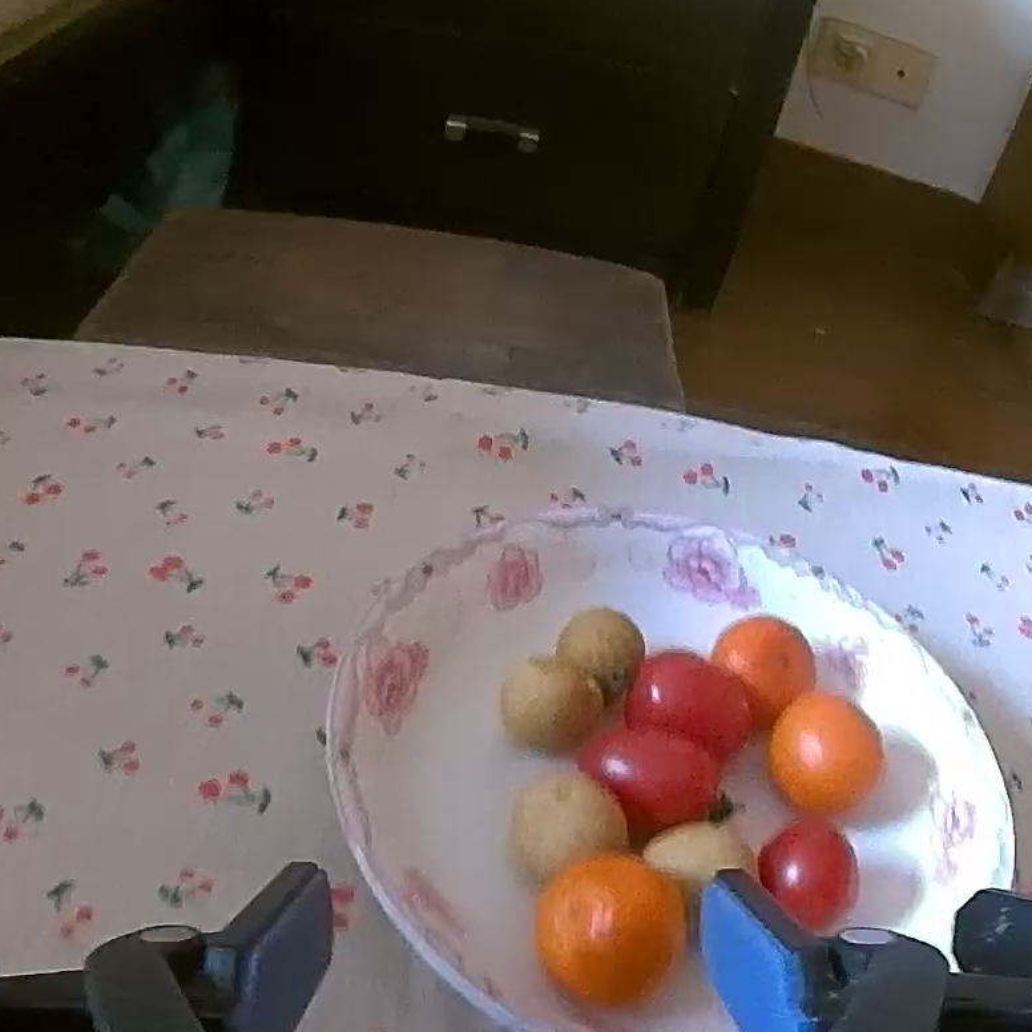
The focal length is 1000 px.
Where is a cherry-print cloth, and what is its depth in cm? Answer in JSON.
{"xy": [5, 681], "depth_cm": 25.8}
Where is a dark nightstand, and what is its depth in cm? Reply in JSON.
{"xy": [544, 27], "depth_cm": 80.5}
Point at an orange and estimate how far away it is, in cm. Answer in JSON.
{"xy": [611, 927], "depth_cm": 20.6}
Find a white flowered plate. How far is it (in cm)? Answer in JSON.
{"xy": [427, 772], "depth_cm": 25.3}
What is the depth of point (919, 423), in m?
1.00
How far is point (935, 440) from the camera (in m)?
0.98
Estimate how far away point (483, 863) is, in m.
0.24
